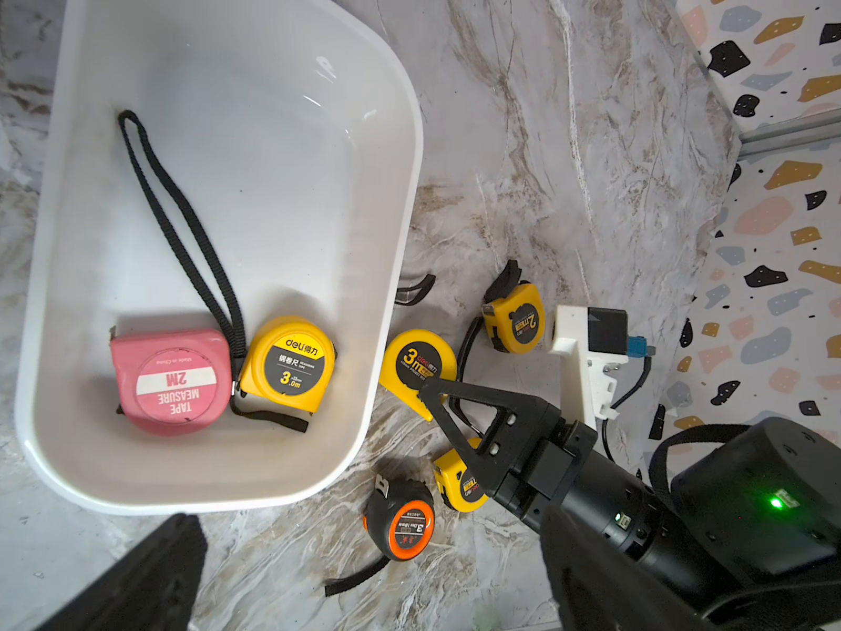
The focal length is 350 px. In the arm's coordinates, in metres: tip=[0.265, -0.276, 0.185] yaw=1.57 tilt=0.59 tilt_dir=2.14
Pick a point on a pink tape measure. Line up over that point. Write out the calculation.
Pink tape measure: at (171, 377)
Where the gripper would land: (258, 380)
Offset right in the picture: about -0.047 m
Offset up in the picture: about 0.007 m
Picture right, in the arm's axes = (cos(yaw), sin(yaw)) = (cos(1.57), sin(1.57)) = (0.001, 1.000)
Picture up, in the arm's axes = (-sin(yaw), cos(yaw)) = (-1.000, 0.001)
Move = offset right * picture right + offset up * picture up = -0.047 * (0.001, 1.000) + 0.007 * (-1.000, 0.001) = (-0.007, -0.047) m
Target = tip + move = (0.265, -0.276) + (-0.007, -0.047) = (0.258, -0.323) m
Length of the move = sqrt((-0.007)^2 + (-0.047)^2) = 0.048 m
Lined up before the move (within 0.02 m)? 0.048 >= 0.02, so no
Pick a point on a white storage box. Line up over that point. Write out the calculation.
White storage box: at (223, 491)
Where the gripper would land: (258, 380)
Offset right in the picture: about -0.026 m
Offset up in the picture: about -0.051 m
Picture right, in the arm's axes = (cos(yaw), sin(yaw)) = (cos(1.57), sin(1.57)) = (0.001, 1.000)
Picture up, in the arm's axes = (-sin(yaw), cos(yaw)) = (-1.000, 0.001)
Move = offset right * picture right + offset up * picture up = -0.026 * (0.001, 1.000) + (-0.051) * (-1.000, 0.001) = (0.051, -0.026) m
Target = tip + move = (0.265, -0.276) + (0.051, -0.026) = (0.316, -0.302) m
Length of the move = sqrt(0.051^2 + (-0.026)^2) = 0.057 m
Lined up before the move (within 0.02 m)? 0.057 >= 0.02, so no
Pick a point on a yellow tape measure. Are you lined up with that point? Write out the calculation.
Yellow tape measure: at (286, 364)
Where the gripper would land: (258, 380)
Offset right in the picture: about 0.018 m
Offset up in the picture: about 0.007 m
Picture right, in the arm's axes = (cos(yaw), sin(yaw)) = (cos(1.57), sin(1.57)) = (0.001, 1.000)
Picture up, in the arm's axes = (-sin(yaw), cos(yaw)) = (-1.000, 0.001)
Move = offset right * picture right + offset up * picture up = 0.018 * (0.001, 1.000) + 0.007 * (-1.000, 0.001) = (-0.007, 0.018) m
Target = tip + move = (0.265, -0.276) + (-0.007, 0.018) = (0.258, -0.258) m
Length of the move = sqrt((-0.007)^2 + 0.018^2) = 0.019 m
Lined up (within 0.02 m)? 0.019 < 0.02, so yes
